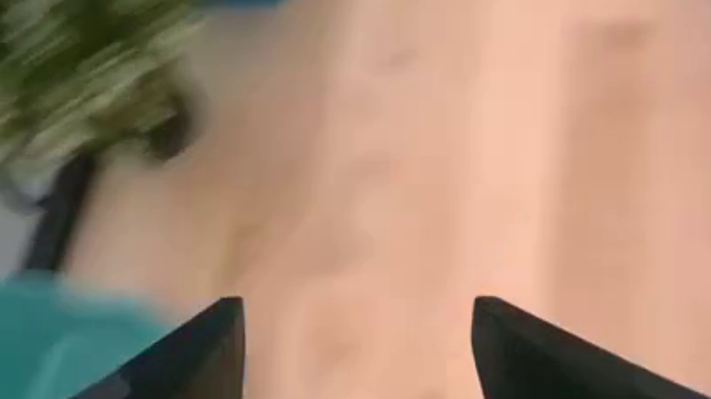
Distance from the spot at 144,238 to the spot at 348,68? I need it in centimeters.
17.6 cm

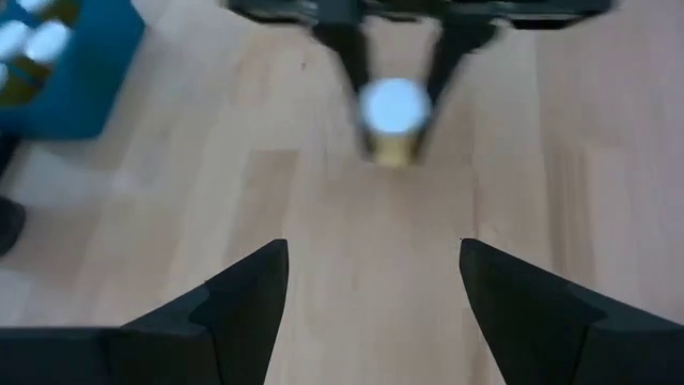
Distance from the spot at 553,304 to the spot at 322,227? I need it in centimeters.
20.6 cm

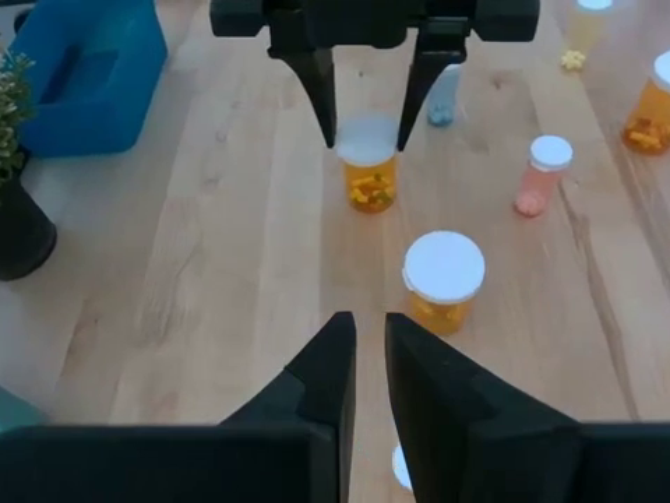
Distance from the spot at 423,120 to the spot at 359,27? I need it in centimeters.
20.7 cm

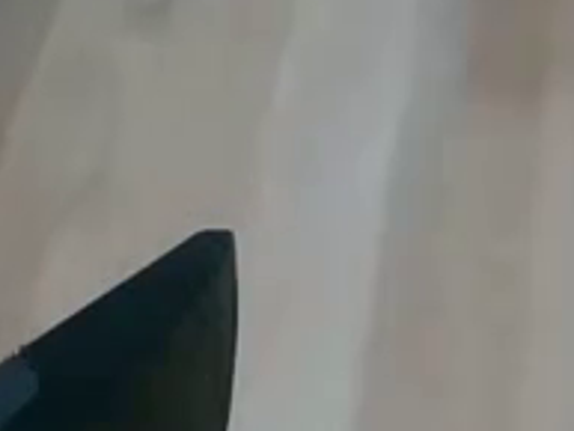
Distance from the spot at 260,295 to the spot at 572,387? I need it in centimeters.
9.8 cm

